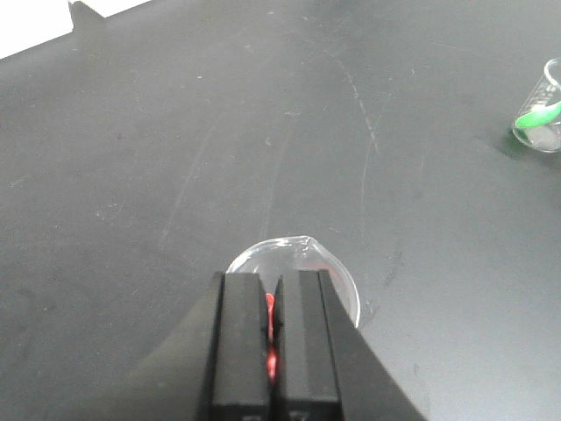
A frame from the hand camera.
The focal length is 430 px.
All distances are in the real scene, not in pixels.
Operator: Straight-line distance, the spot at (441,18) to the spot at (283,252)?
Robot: 343 mm
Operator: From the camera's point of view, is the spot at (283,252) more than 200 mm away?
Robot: yep
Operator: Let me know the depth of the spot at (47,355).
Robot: 231 mm
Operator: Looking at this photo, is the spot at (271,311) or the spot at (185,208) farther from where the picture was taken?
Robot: the spot at (185,208)
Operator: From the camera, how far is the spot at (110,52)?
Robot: 410 mm
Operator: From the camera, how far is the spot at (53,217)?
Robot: 288 mm
